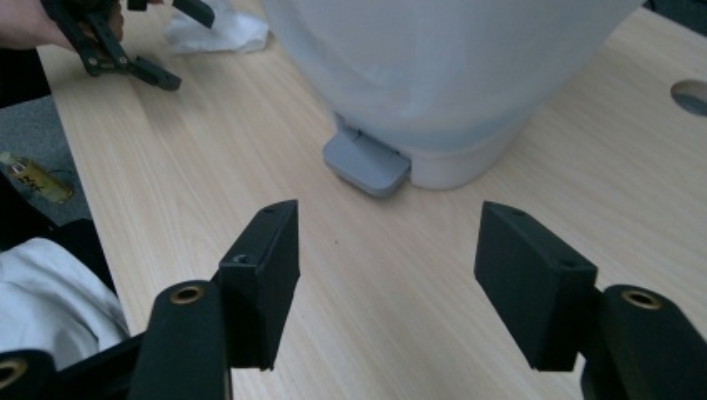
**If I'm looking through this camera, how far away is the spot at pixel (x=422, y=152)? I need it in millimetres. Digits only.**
261

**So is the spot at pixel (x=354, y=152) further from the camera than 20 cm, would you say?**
Yes

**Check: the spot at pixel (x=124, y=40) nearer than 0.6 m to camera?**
Yes

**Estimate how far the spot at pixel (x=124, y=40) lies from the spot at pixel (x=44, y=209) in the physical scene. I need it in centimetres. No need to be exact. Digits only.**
97

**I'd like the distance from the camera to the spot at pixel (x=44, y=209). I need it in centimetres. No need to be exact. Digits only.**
110

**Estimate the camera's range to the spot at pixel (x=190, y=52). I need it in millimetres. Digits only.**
416

